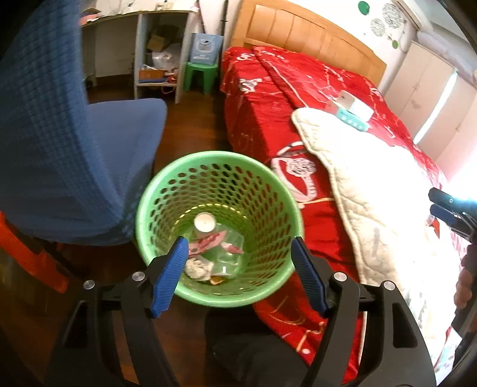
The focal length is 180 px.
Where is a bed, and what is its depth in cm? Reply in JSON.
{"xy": [262, 125], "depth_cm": 49.8}
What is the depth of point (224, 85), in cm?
105.7
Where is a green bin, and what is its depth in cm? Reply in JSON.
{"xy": [154, 196], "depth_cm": 27.7}
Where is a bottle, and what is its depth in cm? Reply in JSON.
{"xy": [205, 223], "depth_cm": 43.2}
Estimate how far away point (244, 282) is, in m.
0.336
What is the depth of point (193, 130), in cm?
110.7
